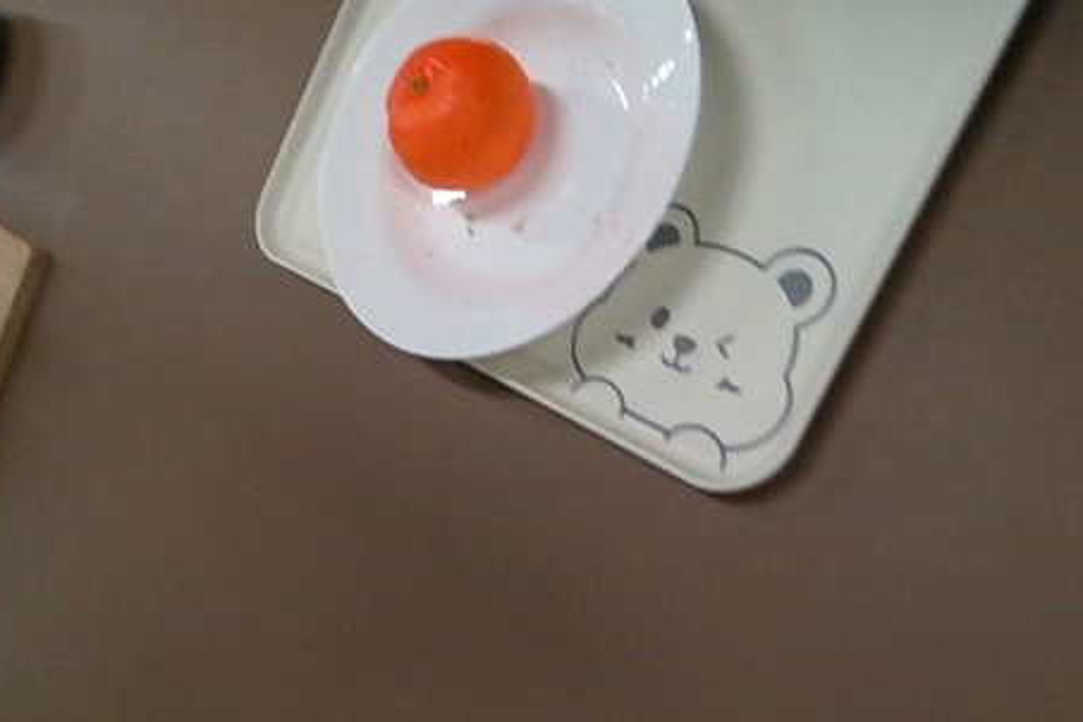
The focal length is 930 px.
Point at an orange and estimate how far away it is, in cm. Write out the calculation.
Pixel: (457, 99)
Edge pixels: (461, 39), (461, 190)
Size in pixels = 190 - 39 = 151 px
Actual size ≈ 7.1 cm
Depth = focal length · actual size / size in pixels = 930 · 7.1 / 151 = 43.7 cm
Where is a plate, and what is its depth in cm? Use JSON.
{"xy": [448, 273], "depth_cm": 50.2}
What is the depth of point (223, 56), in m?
0.65
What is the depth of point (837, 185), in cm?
39.0
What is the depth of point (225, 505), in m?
0.58
